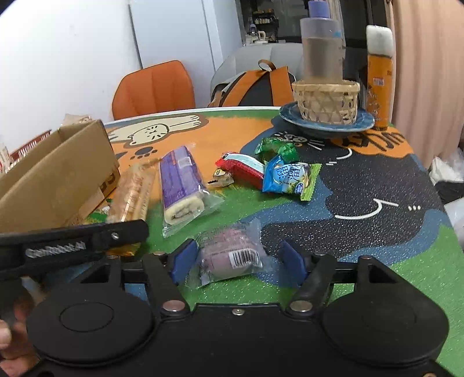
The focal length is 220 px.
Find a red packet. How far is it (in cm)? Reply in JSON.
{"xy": [246, 171], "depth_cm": 22.8}
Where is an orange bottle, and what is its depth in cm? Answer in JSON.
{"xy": [380, 78], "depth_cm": 26.7}
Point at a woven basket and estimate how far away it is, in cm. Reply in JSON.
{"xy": [326, 101], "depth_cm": 27.3}
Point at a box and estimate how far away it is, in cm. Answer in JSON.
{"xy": [58, 174], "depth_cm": 18.2}
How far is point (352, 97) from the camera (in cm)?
26.8
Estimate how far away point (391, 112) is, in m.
1.166
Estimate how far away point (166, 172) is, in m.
0.243
